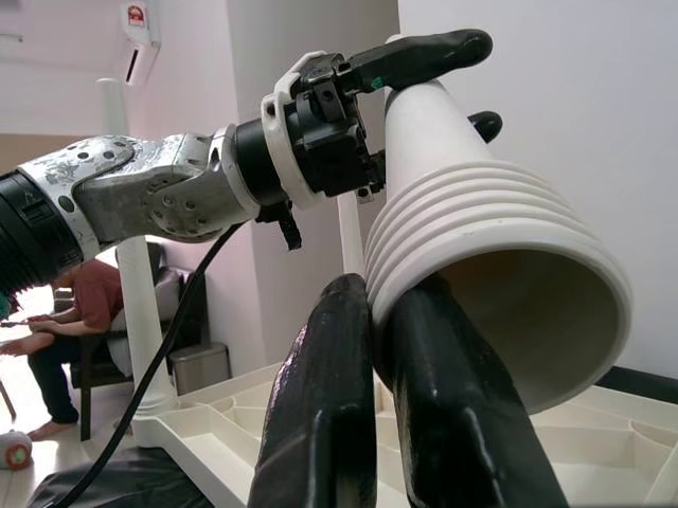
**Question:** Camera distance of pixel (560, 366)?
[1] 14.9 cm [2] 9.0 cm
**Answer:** 2

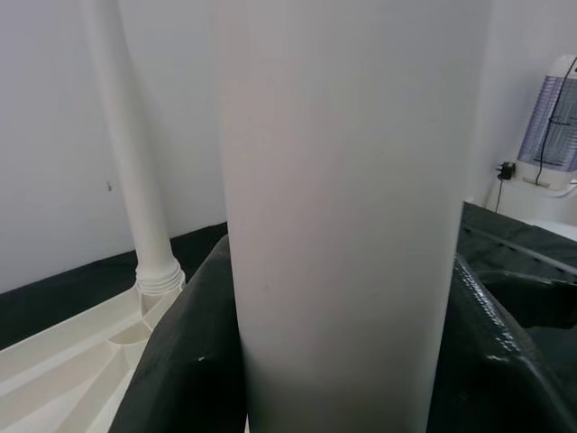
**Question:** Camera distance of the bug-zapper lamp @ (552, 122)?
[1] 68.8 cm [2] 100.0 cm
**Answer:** 2

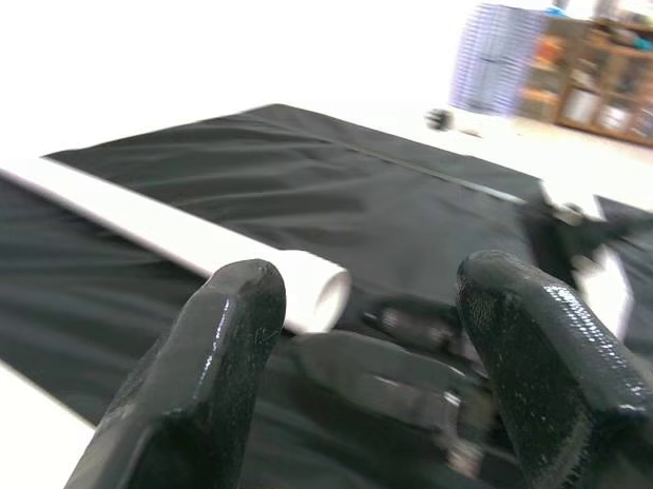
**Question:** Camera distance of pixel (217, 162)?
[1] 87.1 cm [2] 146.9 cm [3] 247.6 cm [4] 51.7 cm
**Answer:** 4

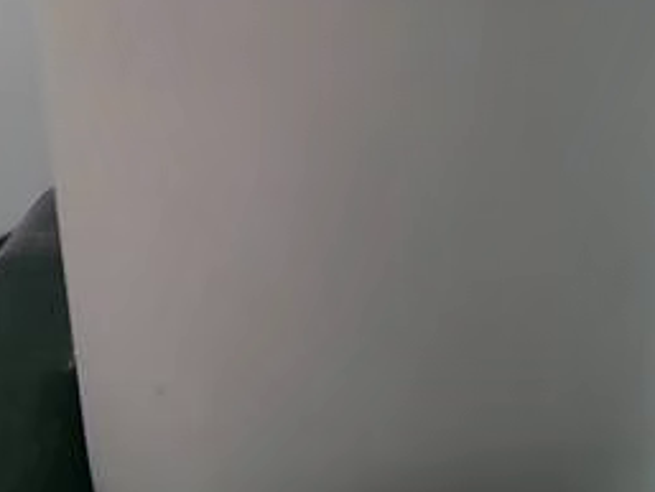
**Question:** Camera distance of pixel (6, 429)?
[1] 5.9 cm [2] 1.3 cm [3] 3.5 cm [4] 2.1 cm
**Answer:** 1

